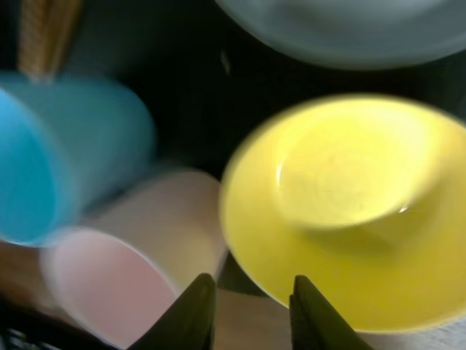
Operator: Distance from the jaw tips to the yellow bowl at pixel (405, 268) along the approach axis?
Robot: 6.1 centimetres
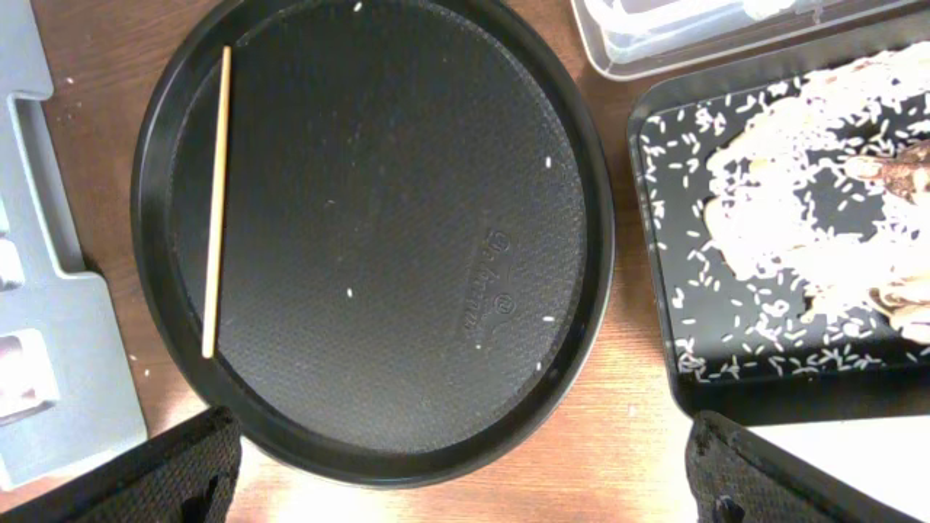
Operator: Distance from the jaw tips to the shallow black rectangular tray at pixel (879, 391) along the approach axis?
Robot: 12.5 centimetres
